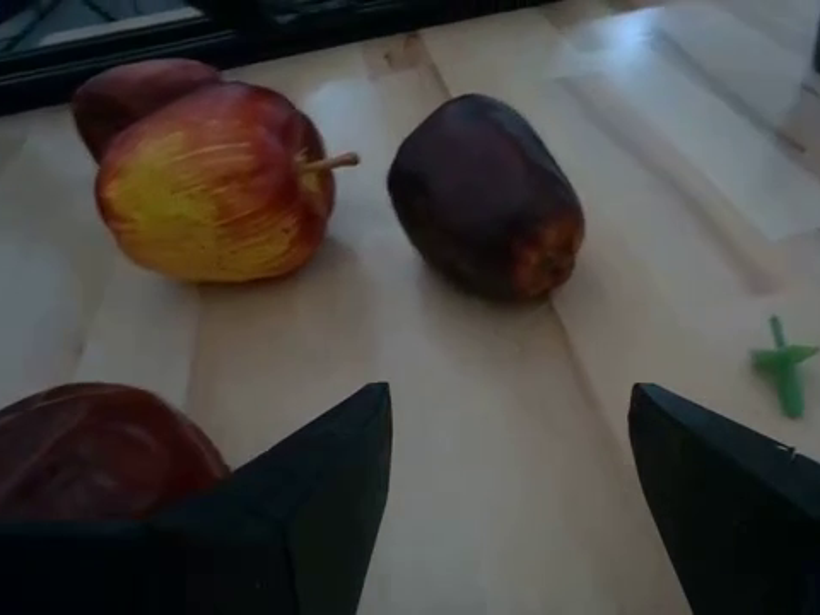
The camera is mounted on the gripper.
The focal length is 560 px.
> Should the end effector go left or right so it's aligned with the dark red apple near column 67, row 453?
left
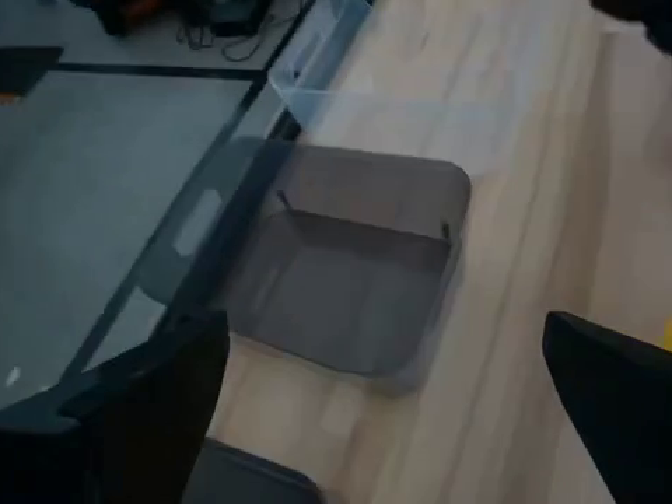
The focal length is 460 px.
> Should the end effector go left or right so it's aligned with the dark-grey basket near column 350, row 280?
left
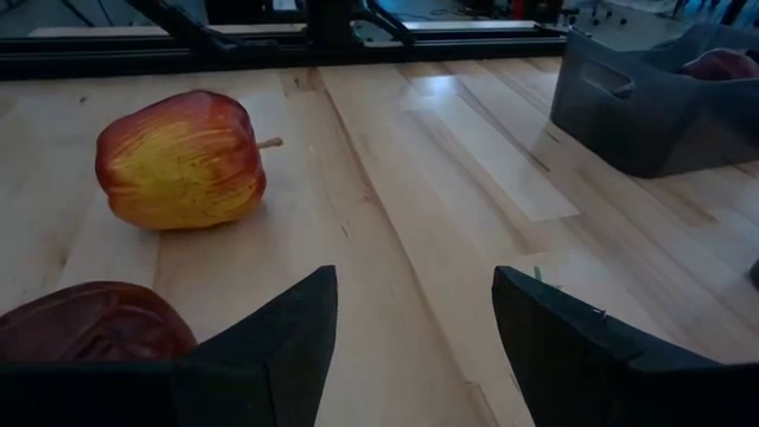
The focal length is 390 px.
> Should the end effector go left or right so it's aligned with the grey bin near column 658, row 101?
right
